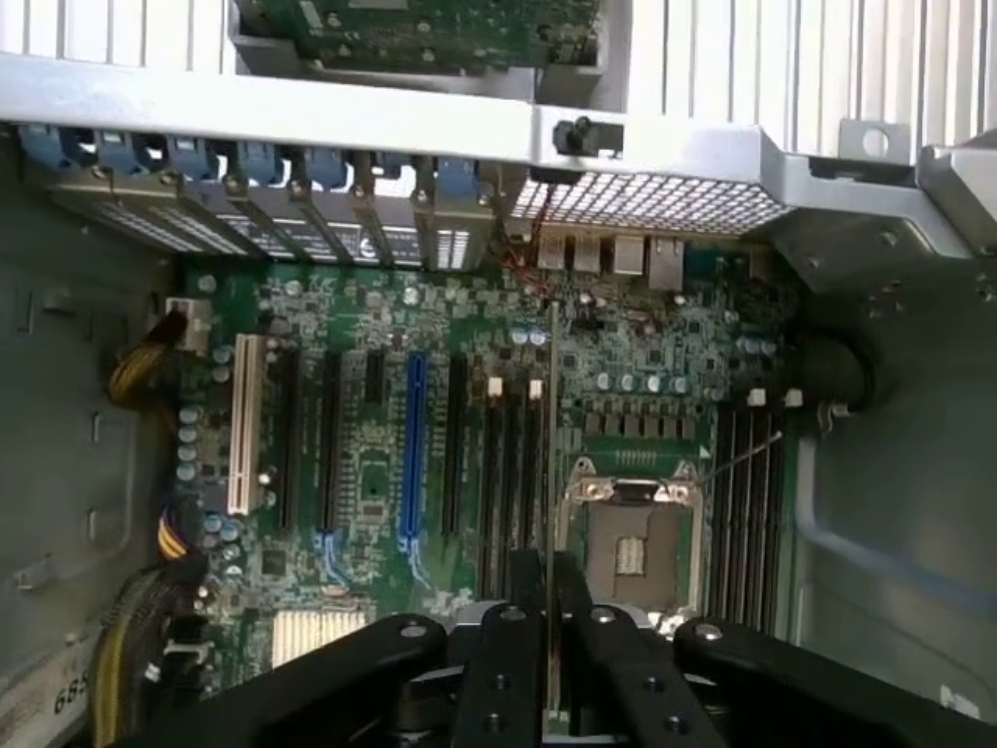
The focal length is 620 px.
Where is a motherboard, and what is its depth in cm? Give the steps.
Location: (393, 427)
Opposite edges: (176, 477), (716, 462)
Size in pixels = √((716 − 176)² + (477 − 462)²) = 540 px
Physical size ≈ 27.4 cm
Depth = focal length × physical size ÷ size in pixels = 620 × 27.4 ÷ 540 = 31.5 cm
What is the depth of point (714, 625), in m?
0.103
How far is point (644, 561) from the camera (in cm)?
32.3
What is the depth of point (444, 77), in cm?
32.5
